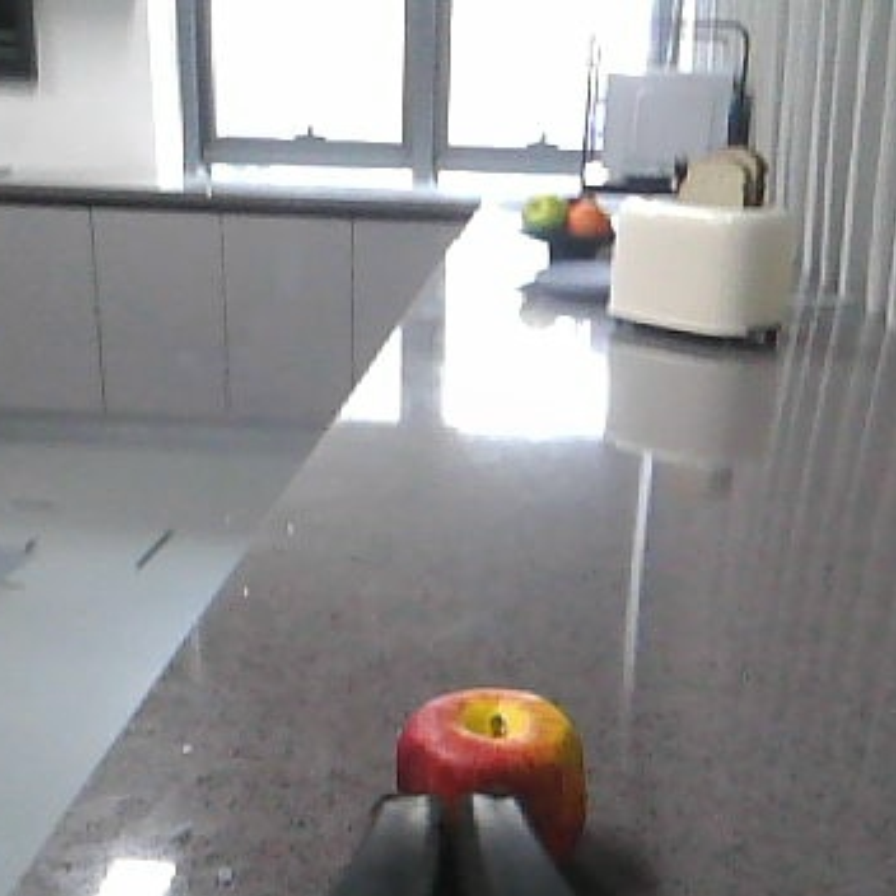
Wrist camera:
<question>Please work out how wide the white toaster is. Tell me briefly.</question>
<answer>The white toaster: about 15.2 cm.</answer>
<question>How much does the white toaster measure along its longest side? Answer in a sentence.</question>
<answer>I'd guess 23.4 cm.</answer>
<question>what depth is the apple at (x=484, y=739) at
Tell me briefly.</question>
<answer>About 46.0 cm.</answer>
